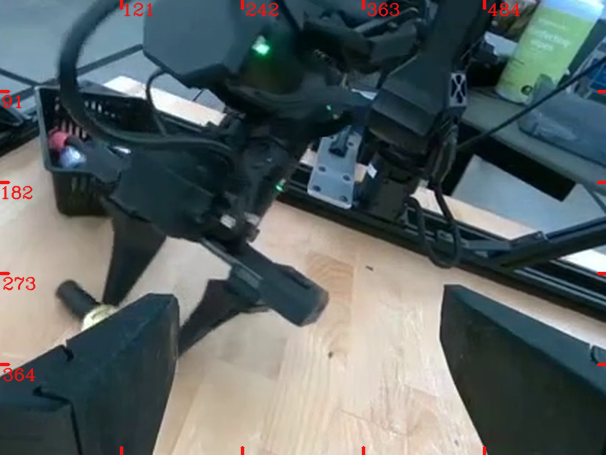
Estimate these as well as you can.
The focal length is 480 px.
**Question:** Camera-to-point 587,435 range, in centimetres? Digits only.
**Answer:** 6.7

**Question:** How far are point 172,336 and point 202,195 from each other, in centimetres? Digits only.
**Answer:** 14.9

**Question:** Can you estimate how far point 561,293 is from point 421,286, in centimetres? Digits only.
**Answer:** 17.0

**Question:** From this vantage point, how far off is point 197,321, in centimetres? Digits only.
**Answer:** 29.1

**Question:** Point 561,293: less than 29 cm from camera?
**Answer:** No

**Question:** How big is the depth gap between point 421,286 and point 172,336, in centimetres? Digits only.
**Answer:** 38.2

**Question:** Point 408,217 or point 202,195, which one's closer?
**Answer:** point 202,195

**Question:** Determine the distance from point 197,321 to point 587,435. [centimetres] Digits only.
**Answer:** 24.8

